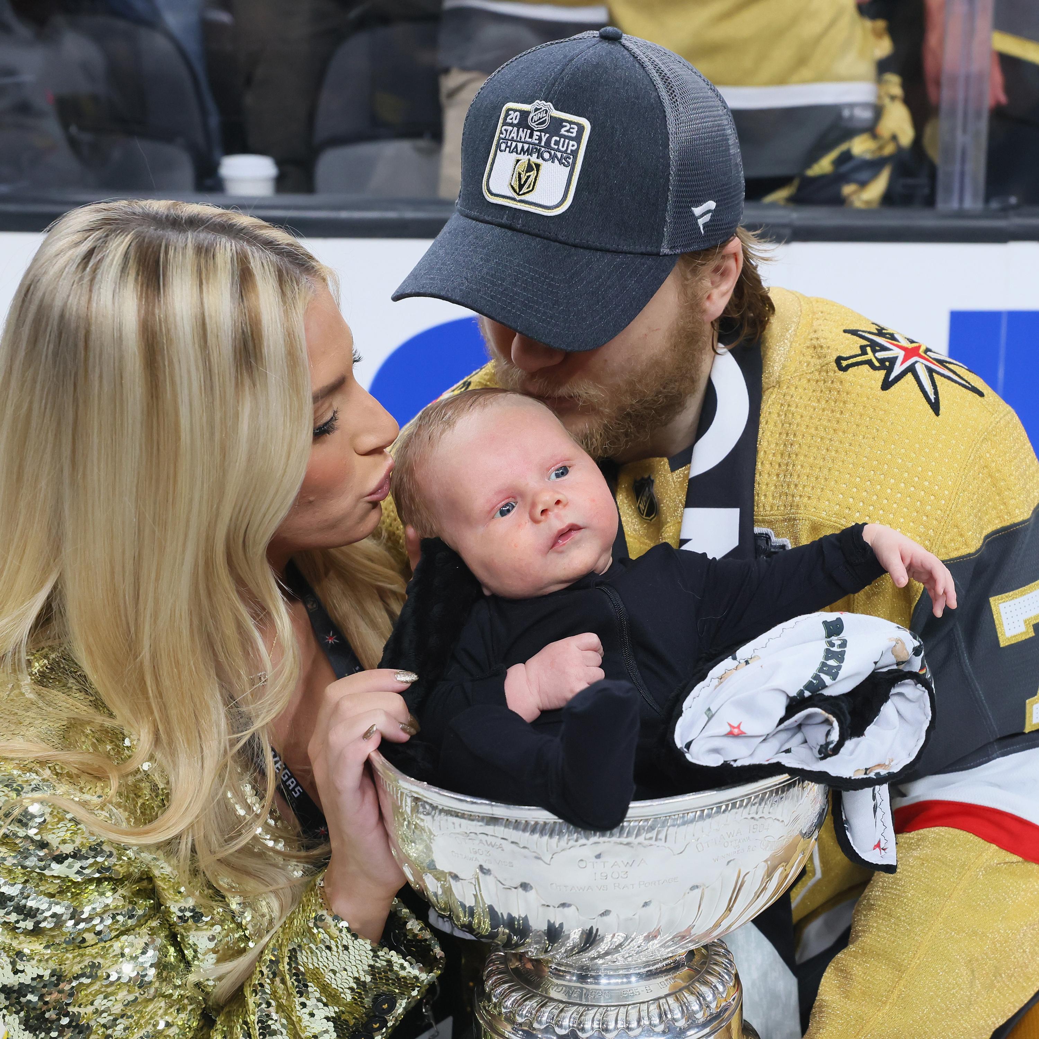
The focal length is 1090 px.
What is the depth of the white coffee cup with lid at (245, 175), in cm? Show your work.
Opposite edges: (218, 172), (278, 172)
Real span ~ 14.5 cm
Span in pixels = 278 - 218 = 60 px
Distance = focal length * real span / span in pixels = 1090 * 14.5 / 60 = 263.4 cm
